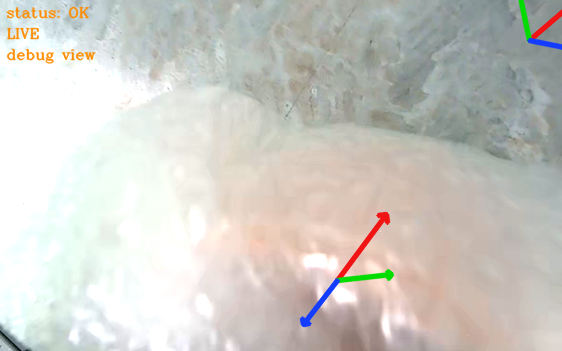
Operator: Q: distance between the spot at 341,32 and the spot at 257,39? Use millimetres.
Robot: 42
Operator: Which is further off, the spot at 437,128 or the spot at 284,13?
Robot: spot at 284,13
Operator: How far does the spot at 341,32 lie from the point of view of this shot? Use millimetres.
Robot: 138
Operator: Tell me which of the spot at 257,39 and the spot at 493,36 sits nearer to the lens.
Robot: spot at 493,36
